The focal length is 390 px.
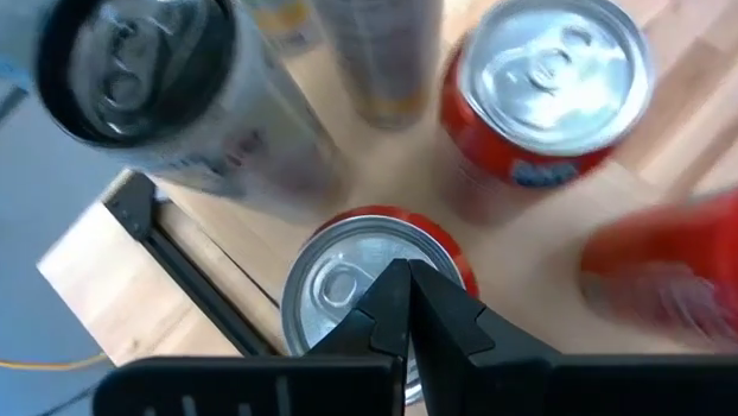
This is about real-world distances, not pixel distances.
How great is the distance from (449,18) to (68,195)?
159.3 cm

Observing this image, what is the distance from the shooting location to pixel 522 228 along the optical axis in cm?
22.4

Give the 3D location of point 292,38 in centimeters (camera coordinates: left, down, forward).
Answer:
(4.9, -10.8, 24.6)

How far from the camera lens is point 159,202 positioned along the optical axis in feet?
1.339

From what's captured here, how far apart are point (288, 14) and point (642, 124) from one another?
34.1 centimetres

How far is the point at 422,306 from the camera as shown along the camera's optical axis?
8.3 centimetres

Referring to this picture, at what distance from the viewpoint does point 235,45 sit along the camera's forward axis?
0.303 feet

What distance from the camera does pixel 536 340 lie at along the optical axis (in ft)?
0.203

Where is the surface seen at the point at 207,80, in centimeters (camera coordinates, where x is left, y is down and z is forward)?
(3.8, -3.0, 9.2)

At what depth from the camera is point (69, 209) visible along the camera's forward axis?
1.427 meters

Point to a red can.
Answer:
(373, 270)

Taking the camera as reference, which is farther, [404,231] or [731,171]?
[731,171]

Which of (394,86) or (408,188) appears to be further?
(408,188)

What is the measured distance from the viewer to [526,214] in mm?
225

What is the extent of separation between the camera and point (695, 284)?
0.120m

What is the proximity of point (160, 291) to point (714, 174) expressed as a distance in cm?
55.5

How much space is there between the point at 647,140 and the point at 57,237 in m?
1.774

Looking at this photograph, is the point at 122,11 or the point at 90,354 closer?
the point at 122,11
